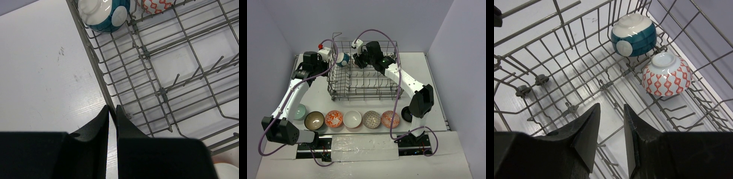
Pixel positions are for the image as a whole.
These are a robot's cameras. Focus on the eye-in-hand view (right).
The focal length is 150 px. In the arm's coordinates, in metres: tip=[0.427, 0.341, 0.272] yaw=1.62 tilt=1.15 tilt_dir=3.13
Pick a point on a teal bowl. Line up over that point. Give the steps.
Teal bowl: at (634, 35)
Spot straight below the gripper: (603, 121)
Gap right in the image ≈ 0.058 m
Gap up in the image ≈ 0.174 m
Image right, in the arm's axes = (cos(yaw), sin(yaw)) = (cos(1.62), sin(1.62)) = (-0.049, 0.999)
Image up, in the arm's axes = (-sin(yaw), cos(yaw)) = (-0.999, -0.049)
Move = gap right × image right + gap up × image up = 0.058 × (-0.049, 0.999) + 0.174 × (-0.999, -0.049) = (-0.177, 0.049) m
Goal = tip + move = (0.427, 0.341) + (-0.177, 0.049) = (0.250, 0.390) m
Length of the move = √((-0.177)² + 0.049²) = 0.184 m
Lined up before the move (within 0.02 m)? 0.184 ≥ 0.02, so no
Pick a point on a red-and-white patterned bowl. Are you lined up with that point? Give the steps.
Red-and-white patterned bowl: at (665, 78)
Spot straight below the gripper: (603, 121)
Gap right in the image ≈ 0.124 m
Gap up in the image ≈ 0.081 m
Image right, in the arm's axes = (cos(yaw), sin(yaw)) = (cos(1.62), sin(1.62)) = (-0.049, 0.999)
Image up, in the arm's axes = (-sin(yaw), cos(yaw)) = (-0.999, -0.049)
Move = gap right × image right + gap up × image up = 0.124 × (-0.049, 0.999) + 0.081 × (-0.999, -0.049) = (-0.087, 0.120) m
Goal = tip + move = (0.427, 0.341) + (-0.087, 0.120) = (0.340, 0.461) m
Length of the move = √((-0.087)² + 0.120²) = 0.148 m
Lined up (within 0.02 m)? 0.148 ≥ 0.02, so no
